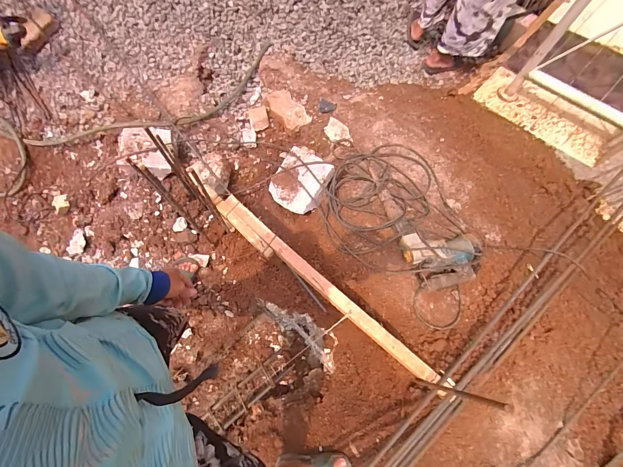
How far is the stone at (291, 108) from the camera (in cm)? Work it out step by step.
Edges: (269, 92), (303, 127)
True size ~ 21.5 cm
Size in pixels = sqrt((303 - 269)**2 + (127 - 92)**2) = 49 px
Focal length ~ 310 px
Distance = focal length * true size / size in pixels = 310 * 21.5 / 49 = 136.0 cm
